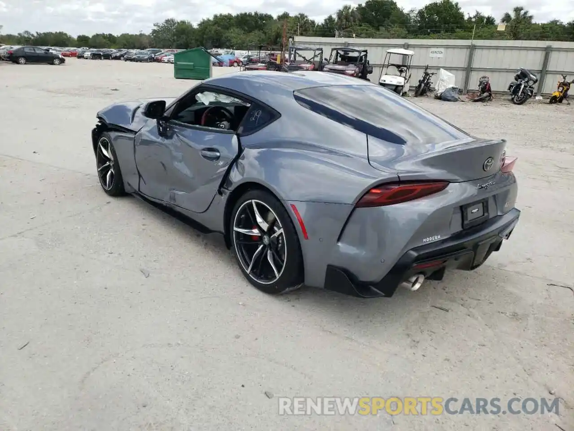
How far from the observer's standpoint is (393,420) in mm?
2113

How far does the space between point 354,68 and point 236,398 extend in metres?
19.0

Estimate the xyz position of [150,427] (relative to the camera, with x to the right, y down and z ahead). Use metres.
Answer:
(-0.64, 0.99, 2.05)

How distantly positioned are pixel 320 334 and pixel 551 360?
4.37 feet

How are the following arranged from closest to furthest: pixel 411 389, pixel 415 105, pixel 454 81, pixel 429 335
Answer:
pixel 411 389 < pixel 429 335 < pixel 415 105 < pixel 454 81

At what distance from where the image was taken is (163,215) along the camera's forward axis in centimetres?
458

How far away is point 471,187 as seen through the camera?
2.62m

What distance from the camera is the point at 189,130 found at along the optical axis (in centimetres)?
362

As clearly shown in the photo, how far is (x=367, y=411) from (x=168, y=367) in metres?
1.09

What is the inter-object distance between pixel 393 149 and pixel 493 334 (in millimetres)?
1323

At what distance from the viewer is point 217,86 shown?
3.59 m

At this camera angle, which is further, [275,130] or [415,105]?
[415,105]

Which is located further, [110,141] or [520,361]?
[110,141]

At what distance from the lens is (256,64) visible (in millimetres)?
27578

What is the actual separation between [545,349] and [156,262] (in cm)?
281

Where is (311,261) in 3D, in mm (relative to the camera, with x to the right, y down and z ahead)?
(152, 287, 2740)

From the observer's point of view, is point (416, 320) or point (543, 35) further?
point (543, 35)

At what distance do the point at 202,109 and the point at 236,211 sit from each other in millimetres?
1213

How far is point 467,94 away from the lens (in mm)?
20672

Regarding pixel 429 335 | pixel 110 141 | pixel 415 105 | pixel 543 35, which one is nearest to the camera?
pixel 429 335

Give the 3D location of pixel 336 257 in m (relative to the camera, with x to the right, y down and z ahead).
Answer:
(0.29, 0.25, 2.61)

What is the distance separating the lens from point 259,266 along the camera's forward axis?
10.4 ft

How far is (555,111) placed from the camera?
50.3 feet
